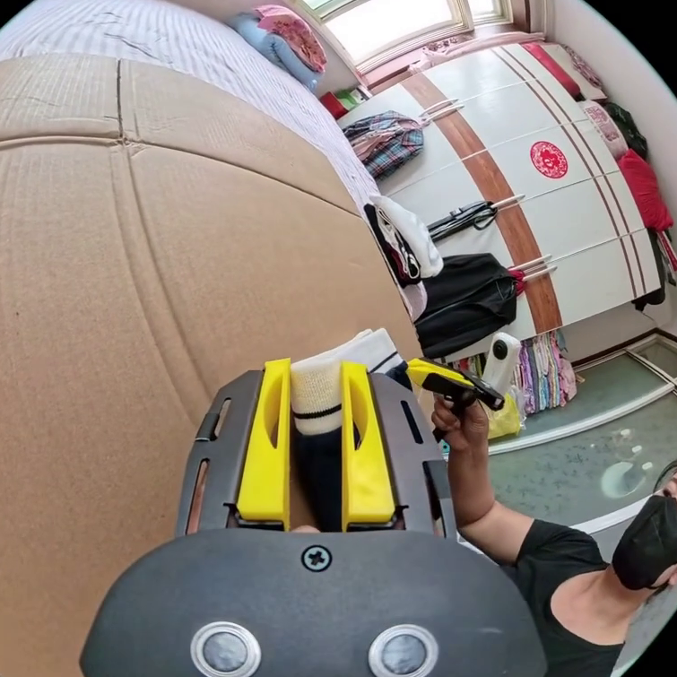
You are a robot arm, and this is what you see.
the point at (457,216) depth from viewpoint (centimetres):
290
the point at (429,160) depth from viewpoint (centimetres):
290
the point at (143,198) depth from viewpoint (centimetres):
26
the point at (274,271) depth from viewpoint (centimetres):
46
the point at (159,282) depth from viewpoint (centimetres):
25
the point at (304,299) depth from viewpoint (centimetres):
51
